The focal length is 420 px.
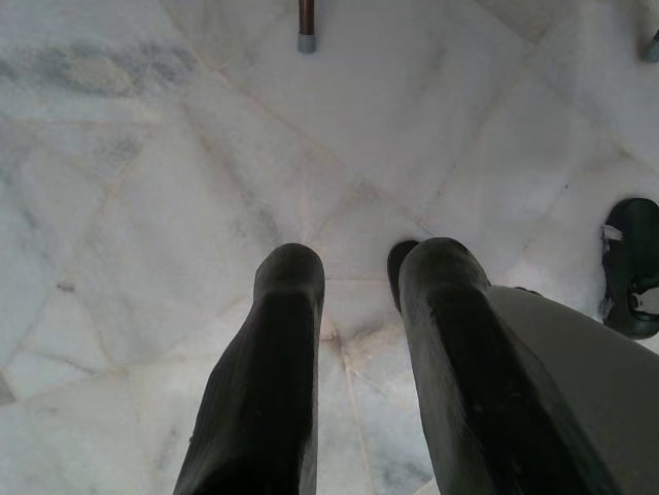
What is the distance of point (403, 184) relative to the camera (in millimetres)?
570

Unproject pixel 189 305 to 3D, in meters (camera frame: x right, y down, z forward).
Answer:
(-0.209, 0.087, 0.620)

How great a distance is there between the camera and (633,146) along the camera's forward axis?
21.18 inches

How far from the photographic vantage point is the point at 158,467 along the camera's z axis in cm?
65.6

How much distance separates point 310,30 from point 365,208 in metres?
0.240

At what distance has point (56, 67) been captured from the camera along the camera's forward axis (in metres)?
0.605

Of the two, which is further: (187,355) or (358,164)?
(187,355)

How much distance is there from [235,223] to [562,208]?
0.447 m

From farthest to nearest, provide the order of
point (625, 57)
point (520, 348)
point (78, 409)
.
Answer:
point (78, 409) > point (625, 57) > point (520, 348)

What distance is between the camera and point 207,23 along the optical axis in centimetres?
57.5

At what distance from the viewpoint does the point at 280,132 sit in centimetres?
57.7

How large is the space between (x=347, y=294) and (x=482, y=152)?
26.5cm

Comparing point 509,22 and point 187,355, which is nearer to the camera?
point 509,22

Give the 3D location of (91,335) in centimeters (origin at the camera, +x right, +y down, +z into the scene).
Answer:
(-36.8, 13.6, 64.0)

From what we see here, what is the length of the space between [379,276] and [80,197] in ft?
1.484

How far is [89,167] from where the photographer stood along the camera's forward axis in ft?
2.004

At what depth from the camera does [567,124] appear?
0.543m

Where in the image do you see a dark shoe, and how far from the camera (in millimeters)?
(634, 267), 545 millimeters
